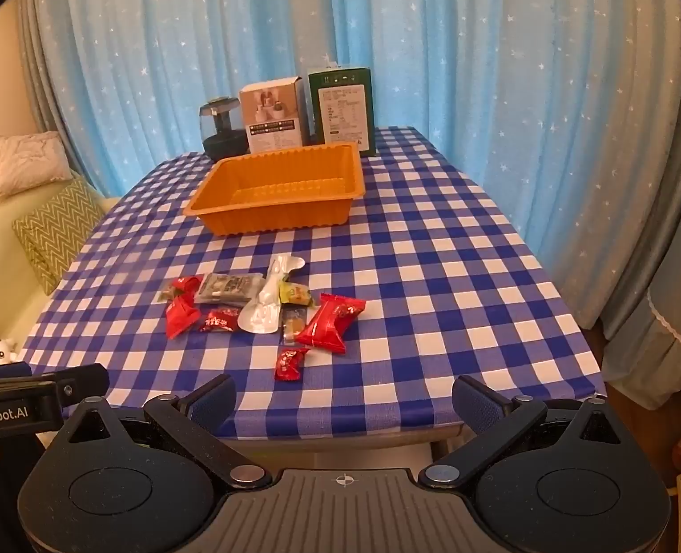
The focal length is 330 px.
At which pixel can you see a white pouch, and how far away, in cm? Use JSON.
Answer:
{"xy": [267, 302], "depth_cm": 36.2}

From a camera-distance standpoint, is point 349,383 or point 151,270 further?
point 151,270

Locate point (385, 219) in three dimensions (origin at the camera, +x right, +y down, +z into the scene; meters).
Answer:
(0.069, -0.087, 0.505)

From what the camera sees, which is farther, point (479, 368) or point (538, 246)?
point (538, 246)

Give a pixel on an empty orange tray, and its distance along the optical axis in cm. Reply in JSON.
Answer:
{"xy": [274, 217], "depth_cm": 48.7}

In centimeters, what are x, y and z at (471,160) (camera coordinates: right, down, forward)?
(41.5, -37.7, 96.1)

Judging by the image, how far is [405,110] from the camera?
2.925 ft

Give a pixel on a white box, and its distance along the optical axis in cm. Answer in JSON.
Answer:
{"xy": [274, 119], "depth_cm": 71.9}

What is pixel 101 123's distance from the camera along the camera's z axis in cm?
109.4

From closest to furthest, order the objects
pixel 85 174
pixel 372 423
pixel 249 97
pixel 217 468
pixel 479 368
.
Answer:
pixel 217 468
pixel 372 423
pixel 479 368
pixel 249 97
pixel 85 174

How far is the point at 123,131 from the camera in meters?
1.142

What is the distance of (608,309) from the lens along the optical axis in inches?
42.59

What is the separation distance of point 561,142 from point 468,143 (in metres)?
0.316

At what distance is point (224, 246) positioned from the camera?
0.494m

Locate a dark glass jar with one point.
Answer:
(223, 128)

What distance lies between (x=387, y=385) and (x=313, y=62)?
87.8 cm

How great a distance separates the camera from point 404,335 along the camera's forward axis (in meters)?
0.332

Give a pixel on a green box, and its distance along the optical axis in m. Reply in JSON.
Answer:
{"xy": [343, 108], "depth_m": 0.636}

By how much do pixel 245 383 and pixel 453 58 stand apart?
98.8 centimetres

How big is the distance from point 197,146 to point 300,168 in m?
0.771

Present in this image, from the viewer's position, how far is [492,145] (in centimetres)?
90.8

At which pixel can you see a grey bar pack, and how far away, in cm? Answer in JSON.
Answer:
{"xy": [230, 289], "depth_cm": 38.2}

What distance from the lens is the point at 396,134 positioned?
841 mm
